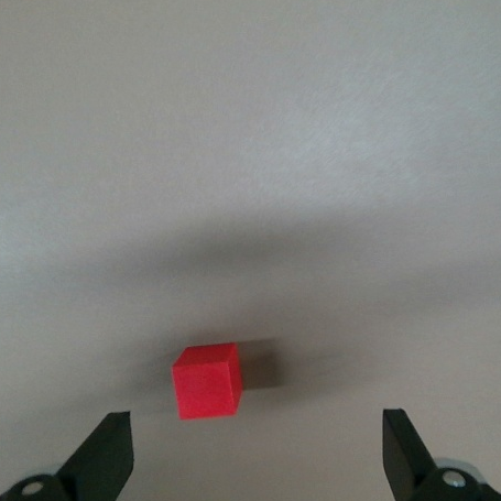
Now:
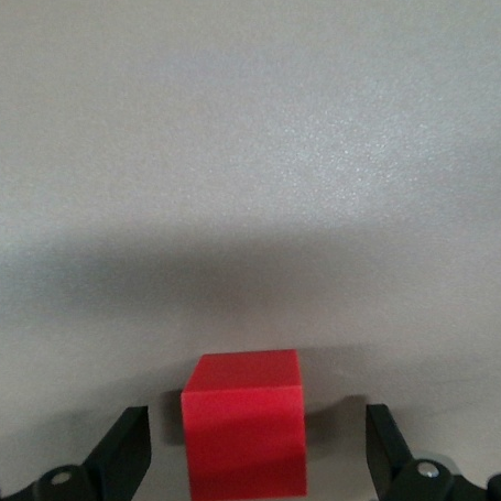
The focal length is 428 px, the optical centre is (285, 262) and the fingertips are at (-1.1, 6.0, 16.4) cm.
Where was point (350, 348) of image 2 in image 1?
[268, 340]
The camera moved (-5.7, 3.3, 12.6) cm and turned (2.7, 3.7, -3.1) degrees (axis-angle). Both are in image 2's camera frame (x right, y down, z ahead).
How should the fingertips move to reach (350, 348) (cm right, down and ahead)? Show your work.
Same point in image 1: (268, 340)
Lens distortion: small
Without the rotation = (268, 340) rotated by (-2.7, -3.7, 3.1) degrees = (235, 360)
Disparity in x = 235 - 350 = -115 px
Pixels from centre = 235 - 285 = -50 px
Depth = (focal length × move right - pixels from centre × move ahead) / disparity = (428 × (-5.7) - (-50) × 12.6) / (-115) = (-2439.6 - (-630)) / (-115) = -1809.6 / (-115) = 15.7 cm
Right of the camera = (x - centre x) × depth / focal length = (350 - 285) × 15.7 / 428 = 2.4 cm
Down from the camera = (y - centre y) × depth / focal length = (348 - 262) × 15.7 / 428 = 3.2 cm
From the fingertips = (right, down, depth) - fingertips = (2.4, 3.2, 15.7) - (-1.1, 6.0, 16.4) = (3.5, -2.8, -0.7) cm
Would the fingertips close on that exact spot? no
